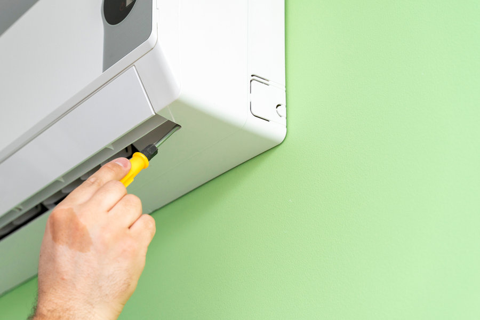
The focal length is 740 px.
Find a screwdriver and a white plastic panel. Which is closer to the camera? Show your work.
Screwdriver: at (145, 157), depth: about 92.4 cm
White plastic panel: at (268, 102), depth: about 103.0 cm
Compare the depths: 92.4 < 103.0
Answer: screwdriver
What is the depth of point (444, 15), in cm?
91.0
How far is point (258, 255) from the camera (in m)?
1.027
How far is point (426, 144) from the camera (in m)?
0.880
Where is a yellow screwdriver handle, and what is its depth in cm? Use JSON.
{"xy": [135, 167], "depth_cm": 91.1}
